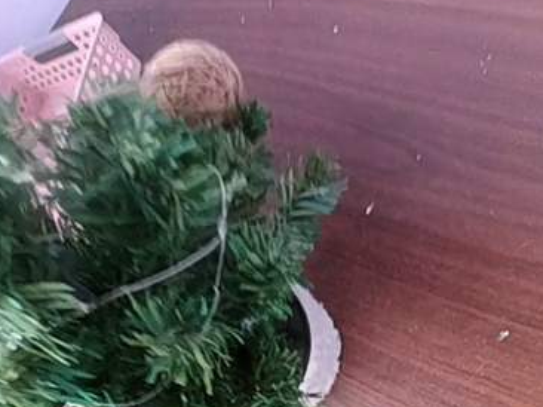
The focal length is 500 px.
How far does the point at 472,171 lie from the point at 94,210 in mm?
268

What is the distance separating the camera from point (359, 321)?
331 millimetres

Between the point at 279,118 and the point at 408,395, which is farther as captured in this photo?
the point at 279,118

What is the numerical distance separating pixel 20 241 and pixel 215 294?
63 mm

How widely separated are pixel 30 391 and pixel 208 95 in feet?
0.490

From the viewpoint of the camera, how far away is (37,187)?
140 mm

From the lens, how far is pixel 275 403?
182 millimetres

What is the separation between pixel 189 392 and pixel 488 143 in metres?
0.270

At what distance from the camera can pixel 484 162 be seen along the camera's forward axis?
33.1cm

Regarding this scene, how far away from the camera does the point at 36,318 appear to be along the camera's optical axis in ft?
0.402

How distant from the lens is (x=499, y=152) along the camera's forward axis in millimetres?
327

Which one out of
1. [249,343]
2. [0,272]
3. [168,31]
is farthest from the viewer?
[168,31]

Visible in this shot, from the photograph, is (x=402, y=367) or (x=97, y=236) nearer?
(x=97, y=236)

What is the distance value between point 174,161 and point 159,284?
0.127 feet

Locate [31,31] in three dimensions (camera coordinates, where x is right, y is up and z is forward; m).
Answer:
(-0.392, 0.279, 0.728)

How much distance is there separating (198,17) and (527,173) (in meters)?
0.387

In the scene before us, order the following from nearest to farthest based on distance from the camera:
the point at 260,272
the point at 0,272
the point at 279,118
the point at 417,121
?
the point at 0,272
the point at 260,272
the point at 417,121
the point at 279,118

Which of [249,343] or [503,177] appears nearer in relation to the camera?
[249,343]

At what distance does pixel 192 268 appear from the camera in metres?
0.153

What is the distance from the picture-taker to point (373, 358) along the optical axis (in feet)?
1.045

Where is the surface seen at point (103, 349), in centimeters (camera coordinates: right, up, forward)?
(-5.0, -4.4, 14.2)

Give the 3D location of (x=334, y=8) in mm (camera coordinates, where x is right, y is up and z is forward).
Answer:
(60, 182, 445)

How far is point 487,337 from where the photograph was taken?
28.9 centimetres
